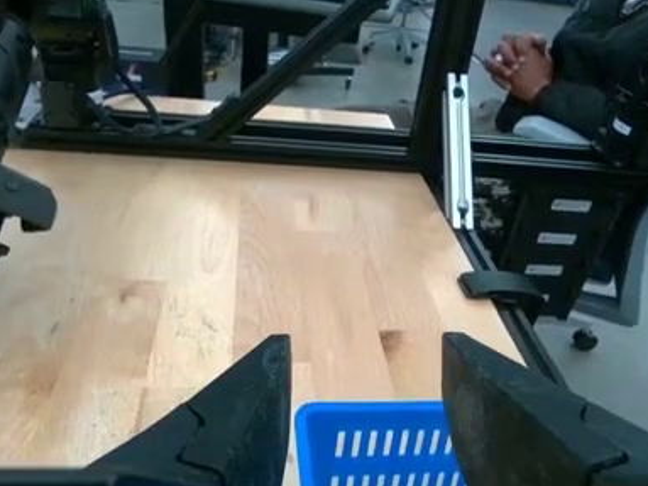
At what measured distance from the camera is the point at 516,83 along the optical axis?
1.131m

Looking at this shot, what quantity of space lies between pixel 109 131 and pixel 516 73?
2.913ft

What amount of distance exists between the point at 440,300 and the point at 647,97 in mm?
358

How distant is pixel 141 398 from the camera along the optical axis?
0.283 m

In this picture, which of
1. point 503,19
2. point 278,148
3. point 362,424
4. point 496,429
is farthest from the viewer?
point 503,19

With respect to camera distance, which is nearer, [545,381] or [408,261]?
[545,381]

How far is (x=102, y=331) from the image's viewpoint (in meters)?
0.321

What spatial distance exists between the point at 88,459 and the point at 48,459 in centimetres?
1.8

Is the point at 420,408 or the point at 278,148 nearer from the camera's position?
the point at 420,408

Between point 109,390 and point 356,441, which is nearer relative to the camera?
point 356,441

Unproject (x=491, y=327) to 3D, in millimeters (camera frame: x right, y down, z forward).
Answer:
(112, 57, 367)

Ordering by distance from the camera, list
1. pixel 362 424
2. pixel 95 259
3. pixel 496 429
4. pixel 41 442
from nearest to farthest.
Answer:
pixel 496 429
pixel 362 424
pixel 41 442
pixel 95 259

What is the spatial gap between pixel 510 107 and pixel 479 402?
4.005 feet

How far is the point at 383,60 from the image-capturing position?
3.877 meters

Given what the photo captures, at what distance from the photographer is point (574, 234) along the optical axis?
610 millimetres

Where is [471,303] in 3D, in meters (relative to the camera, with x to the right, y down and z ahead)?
(0.103, 0.043, 0.387)

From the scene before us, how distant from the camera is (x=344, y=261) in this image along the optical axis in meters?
0.415

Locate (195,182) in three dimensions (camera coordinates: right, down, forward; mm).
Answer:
(-116, -55, 493)

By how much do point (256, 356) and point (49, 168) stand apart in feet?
1.515

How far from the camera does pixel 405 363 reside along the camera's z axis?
329mm

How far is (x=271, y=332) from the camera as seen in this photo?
339 millimetres

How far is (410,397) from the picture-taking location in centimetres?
30.7

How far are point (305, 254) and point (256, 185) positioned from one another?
4.54 inches
